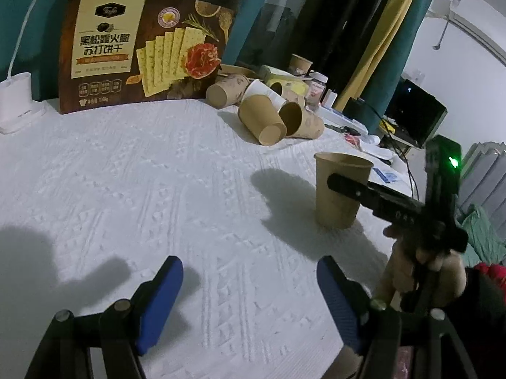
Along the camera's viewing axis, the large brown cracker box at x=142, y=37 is 0.272 meters out.
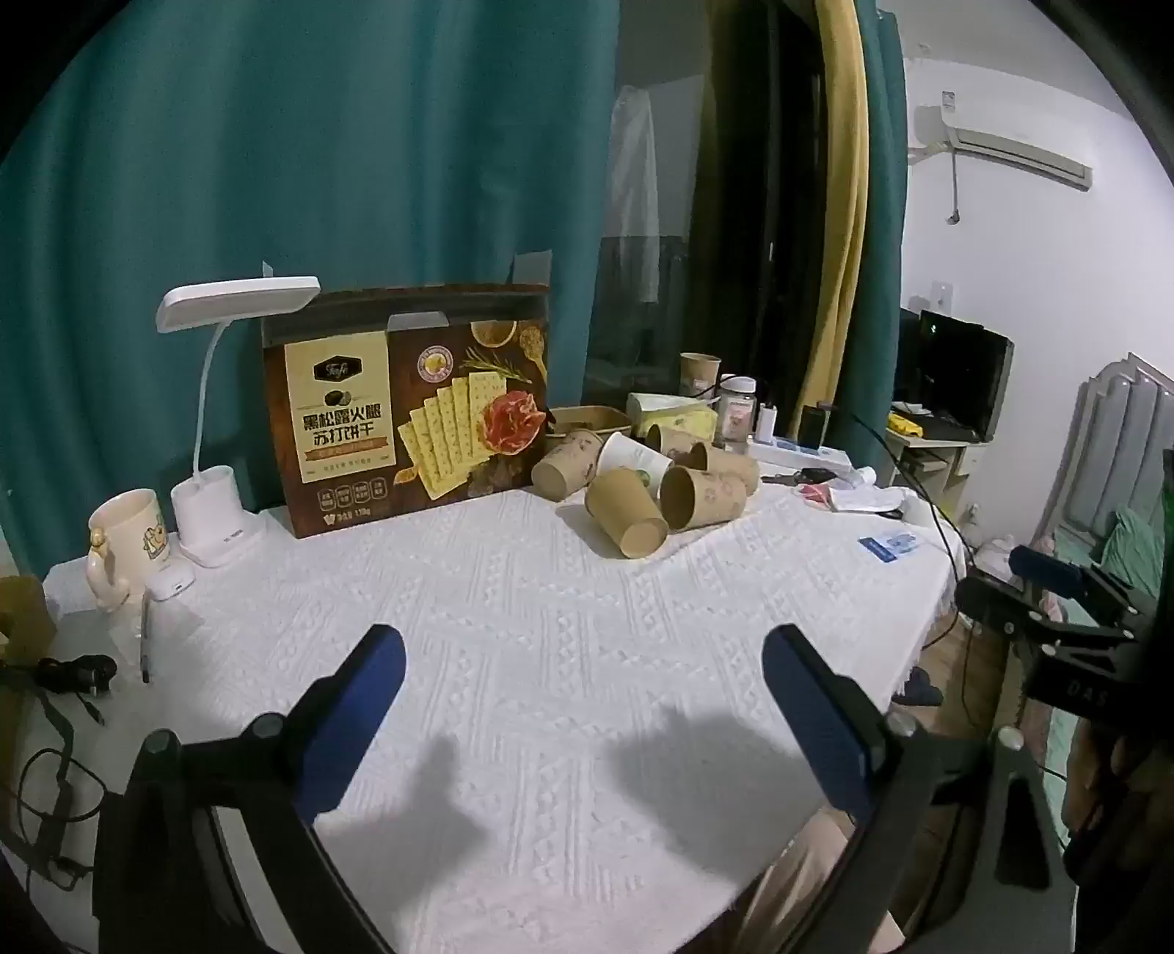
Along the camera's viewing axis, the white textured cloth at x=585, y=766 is 0.244 meters out.
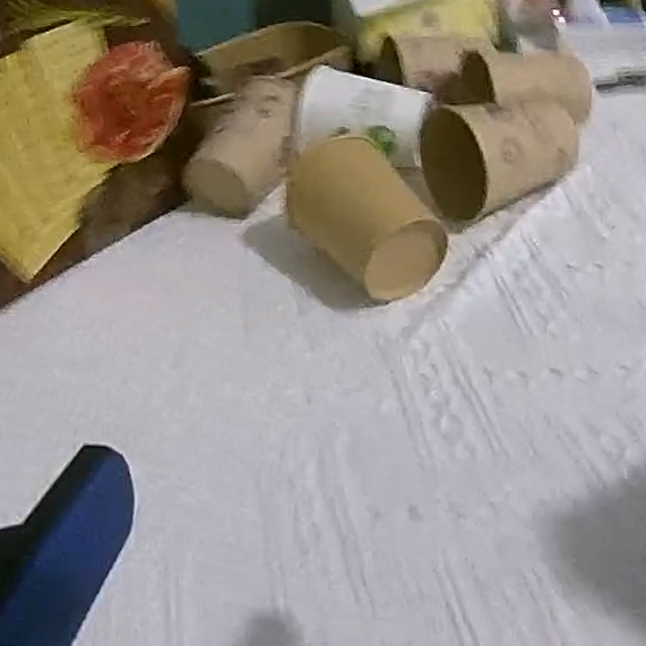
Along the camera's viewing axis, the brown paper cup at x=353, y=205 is 0.366 meters out.
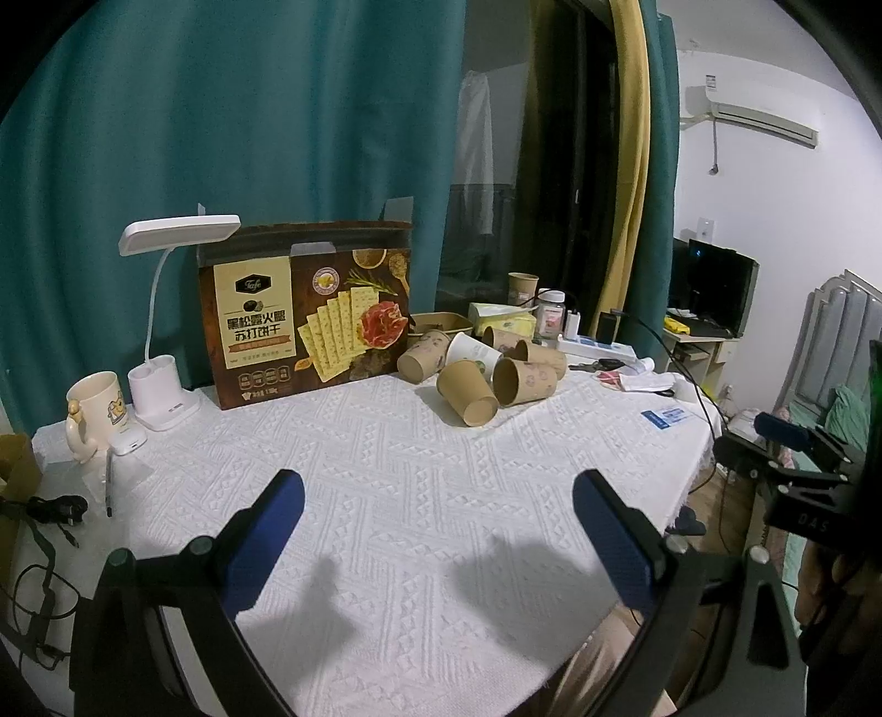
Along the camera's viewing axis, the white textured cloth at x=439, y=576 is 0.251 meters out.
